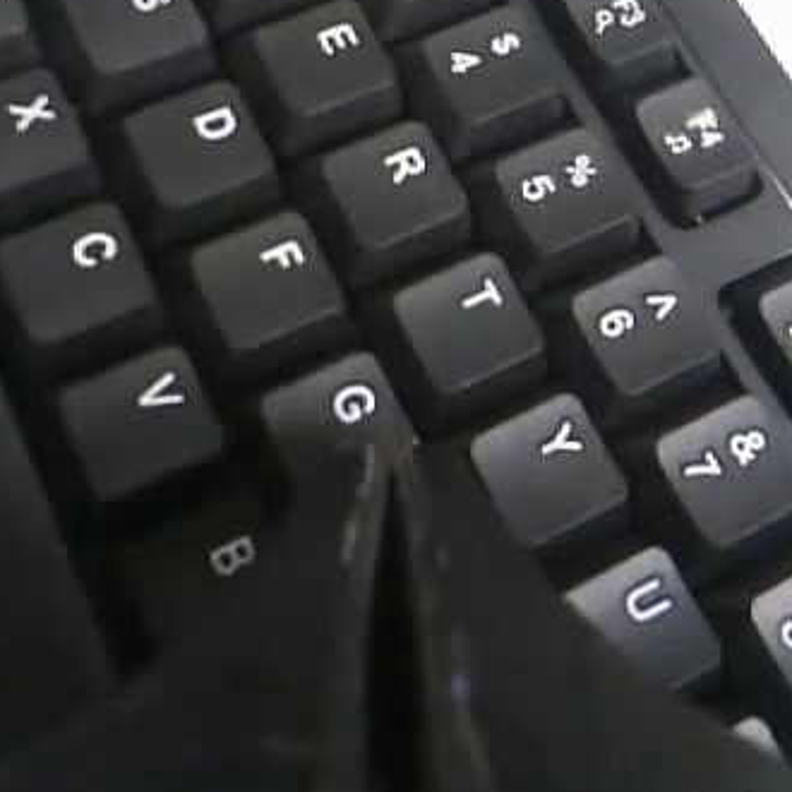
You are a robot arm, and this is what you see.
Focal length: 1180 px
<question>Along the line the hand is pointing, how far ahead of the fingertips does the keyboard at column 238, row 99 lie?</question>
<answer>4.1 centimeters</answer>
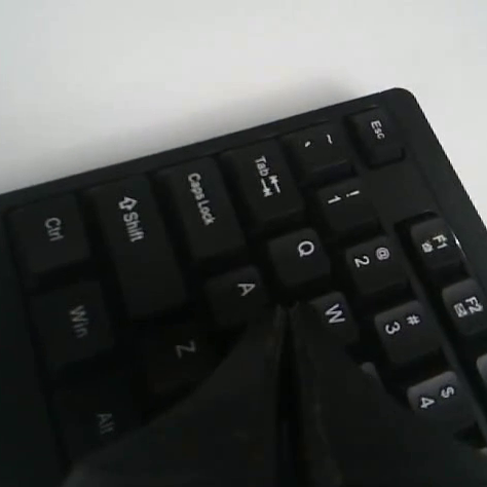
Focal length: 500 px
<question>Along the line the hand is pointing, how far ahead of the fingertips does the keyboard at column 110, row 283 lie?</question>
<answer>1.4 centimeters</answer>
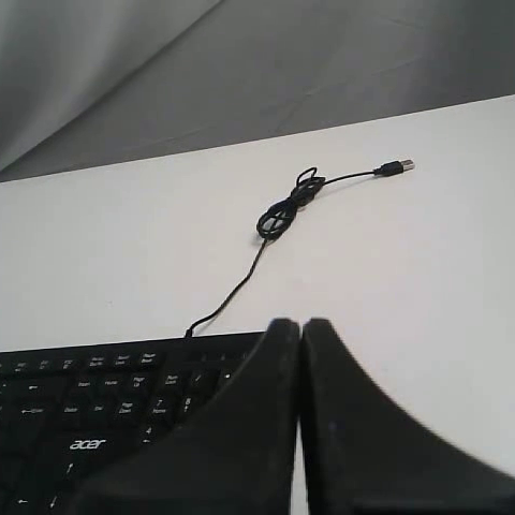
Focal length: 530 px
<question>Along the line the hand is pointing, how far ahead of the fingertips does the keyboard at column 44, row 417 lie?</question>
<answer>17.3 centimeters</answer>
